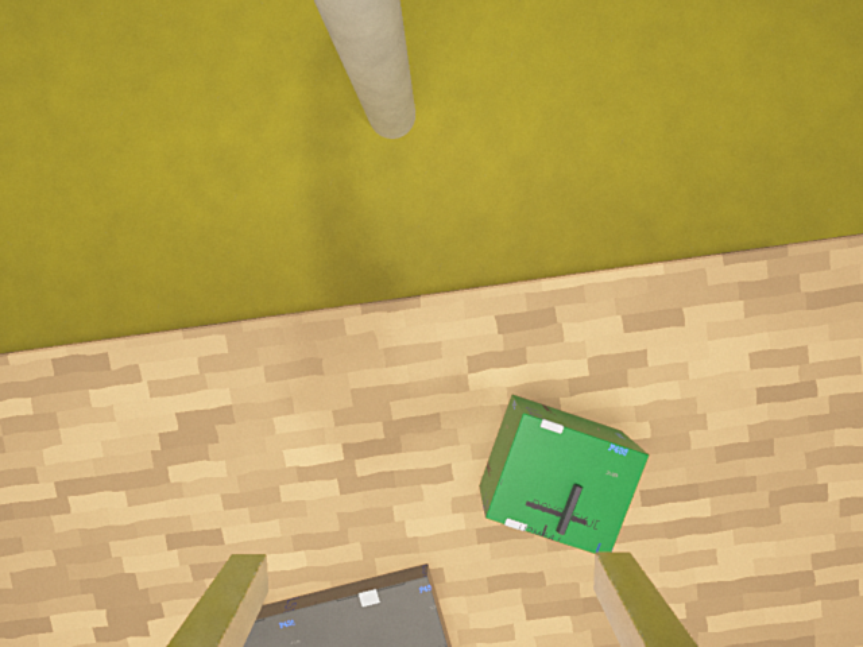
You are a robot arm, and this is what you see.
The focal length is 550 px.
* **the box at [550, 469] forward separation from the fingertips along the gripper's pointing direction:** 0.279 m.
* **remaining stroke from the fingertips to the driver bit:** 0.271 m.
* **jaw alignment to the point at [333, 580]:** 0.086 m left, 0.224 m down.
* **the driver bit left/right of gripper:** Right.
* **L/R of the box at [550, 469] w.r.t. gripper:** Right.
* **left/right shift for the point at [256, 414]:** 0.150 m left.
* **claw tip to the point at [584, 500] distance:** 0.324 m.
